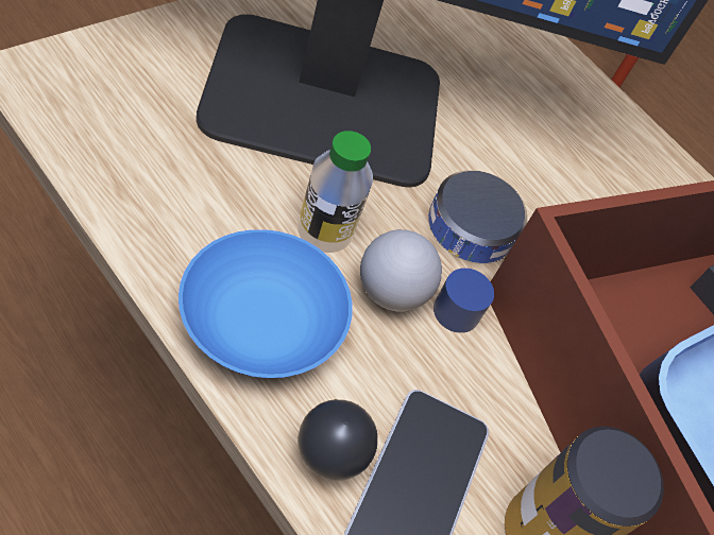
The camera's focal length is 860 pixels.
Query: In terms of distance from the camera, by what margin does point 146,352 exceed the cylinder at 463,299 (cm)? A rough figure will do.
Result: 78
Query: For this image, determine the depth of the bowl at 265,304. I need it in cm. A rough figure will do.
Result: 69
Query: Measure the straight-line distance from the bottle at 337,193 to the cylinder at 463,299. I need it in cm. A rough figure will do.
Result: 13
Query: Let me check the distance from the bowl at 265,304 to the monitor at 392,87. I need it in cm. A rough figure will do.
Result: 29
